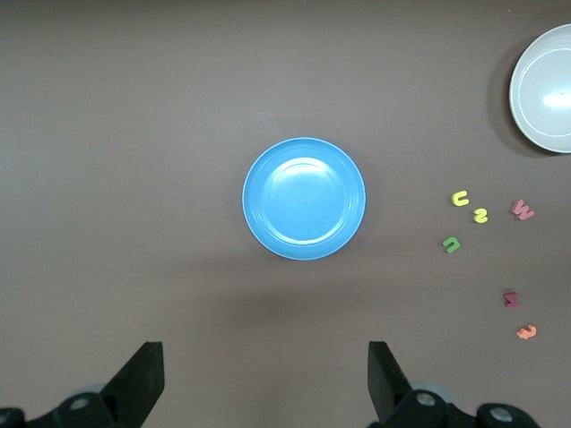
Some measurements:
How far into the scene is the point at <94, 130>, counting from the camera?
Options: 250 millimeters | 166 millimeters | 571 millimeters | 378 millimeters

571 millimeters

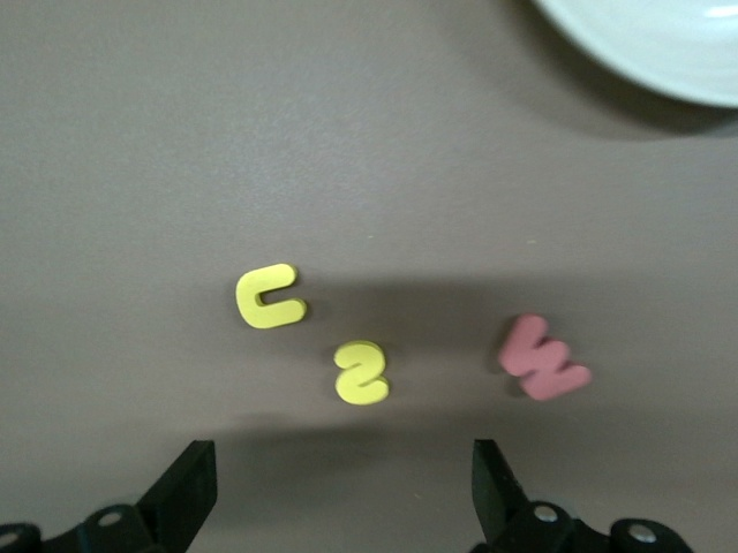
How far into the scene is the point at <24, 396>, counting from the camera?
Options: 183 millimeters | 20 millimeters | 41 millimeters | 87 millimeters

183 millimeters

